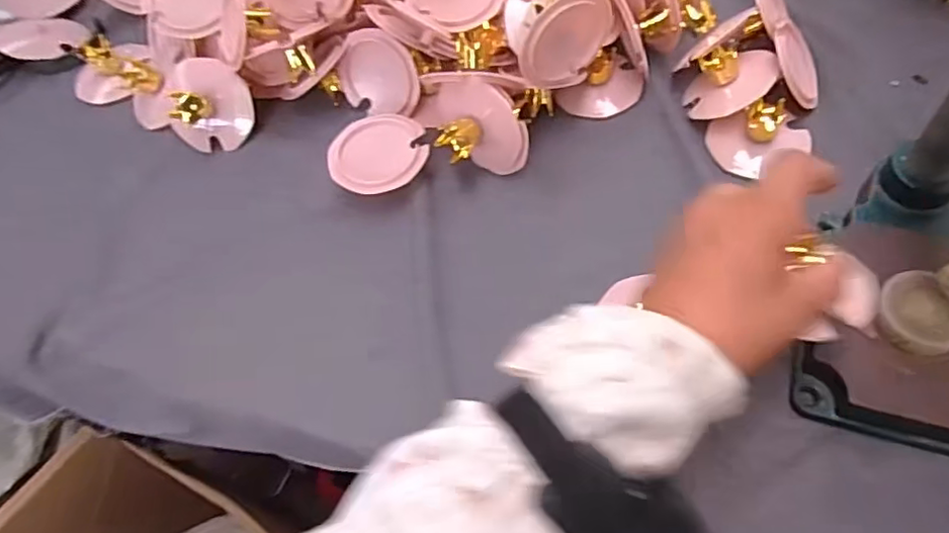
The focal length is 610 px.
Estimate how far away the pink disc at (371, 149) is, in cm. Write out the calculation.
Edges: (326, 155), (429, 155)
Real span ≈ 7.9 cm
Span in pixels = 429 - 326 = 103 px
Depth = focal length × real span / span in pixels = 610 × 7.9 / 103 = 46.8 cm
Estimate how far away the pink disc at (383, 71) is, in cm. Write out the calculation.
Edges: (377, 28), (377, 115)
Real span ≈ 7.2 cm
Span in pixels = 115 - 28 = 87 px
Depth = focal length × real span / span in pixels = 610 × 7.2 / 87 = 50.5 cm
